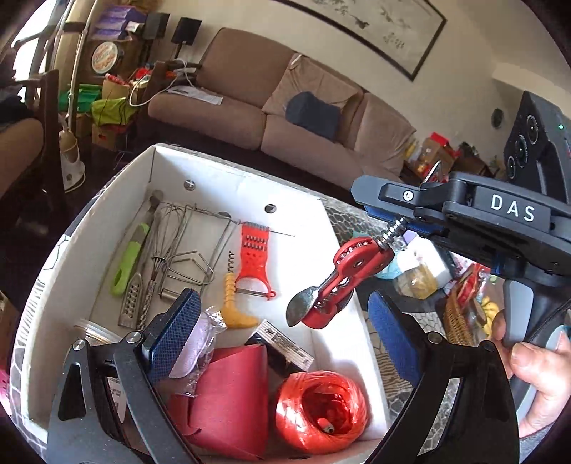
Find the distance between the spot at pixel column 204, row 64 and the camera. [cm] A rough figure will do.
111

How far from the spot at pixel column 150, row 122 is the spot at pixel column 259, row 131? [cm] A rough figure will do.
57

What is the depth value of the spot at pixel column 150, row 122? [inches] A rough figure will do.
34

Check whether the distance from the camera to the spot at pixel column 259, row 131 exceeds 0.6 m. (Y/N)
Y.

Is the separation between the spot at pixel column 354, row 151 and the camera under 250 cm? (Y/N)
Y.

